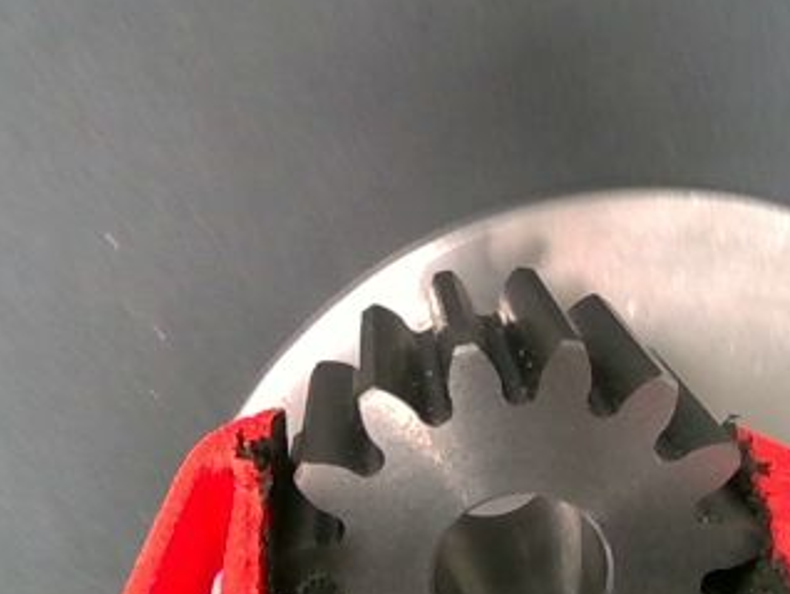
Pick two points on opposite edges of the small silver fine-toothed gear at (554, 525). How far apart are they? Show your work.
Physical size ≈ 3.5 cm
Opposite edges: (344, 525), (756, 525)
Size in pixels = 756 − 344 = 412 px
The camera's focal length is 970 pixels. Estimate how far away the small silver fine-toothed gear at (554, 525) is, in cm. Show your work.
Depth = focal length × physical size ÷ size in pixels = 970 × 3.5 ÷ 412 = 8.2 cm
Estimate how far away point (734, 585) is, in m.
0.086
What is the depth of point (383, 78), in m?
0.144
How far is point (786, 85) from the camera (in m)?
0.148
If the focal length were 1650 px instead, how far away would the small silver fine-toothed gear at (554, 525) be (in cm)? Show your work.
Depth = focal length × physical size ÷ size in pixels = 1650 × 3.5 ÷ 412 = 14.0 cm
